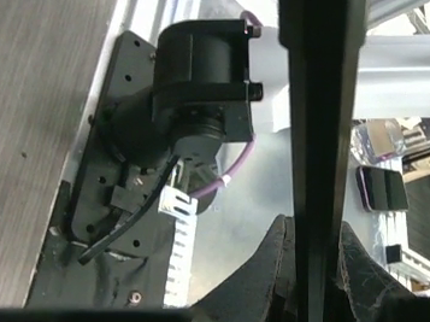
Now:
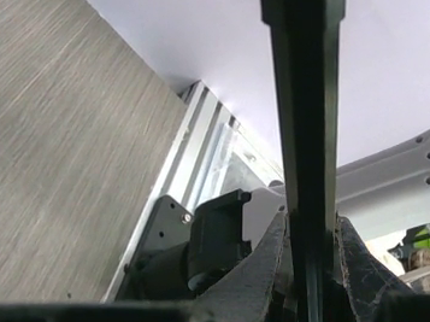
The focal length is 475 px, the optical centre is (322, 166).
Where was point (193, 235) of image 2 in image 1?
[154, 74]
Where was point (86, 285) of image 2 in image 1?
[43, 142]
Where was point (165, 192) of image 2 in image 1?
[126, 27]
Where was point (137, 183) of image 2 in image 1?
[89, 19]
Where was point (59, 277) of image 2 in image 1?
[7, 136]
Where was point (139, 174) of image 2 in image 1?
[88, 7]
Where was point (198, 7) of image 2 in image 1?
out of view
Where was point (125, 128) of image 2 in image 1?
out of view
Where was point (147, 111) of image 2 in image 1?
out of view
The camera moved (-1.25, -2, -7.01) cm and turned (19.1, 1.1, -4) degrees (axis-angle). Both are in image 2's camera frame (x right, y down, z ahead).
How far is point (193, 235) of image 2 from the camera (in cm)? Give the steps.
In image 1: (154, 74)
Lens distortion: small
Corrected for the turn = (154, 74) rotated by (-19.1, -1.1, 4) degrees = (147, 222)
Shift in x = 147 − 193 = -46 px
Pixels from centre = 147 − 322 = -175 px
Depth = (focal length × move right − pixels from centre × move ahead) ÷ shift = (475 × (-1.25) − (-175) × (-7.01)) ÷ (-46) = (-593.75 − 1226.75) ÷ (-46) = -1820.5 ÷ (-46) = 39.6 cm
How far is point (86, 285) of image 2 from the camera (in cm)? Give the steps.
In image 1: (43, 142)
Lens distortion: small
Corrected for the turn = (43, 142) rotated by (-19.1, -1.1, 4) degrees = (18, 283)
Shift in x = 18 − 86 = -68 px
Pixels from centre = 18 − 322 = -304 px
Depth = (focal length × move right − pixels from centre × move ahead) ÷ shift = (475 × (-1.25) − (-304) × (-7.01)) ÷ (-68) = (-593.75 − 2131.04) ÷ (-68) = -2724.79 ÷ (-68) = 40.1 cm
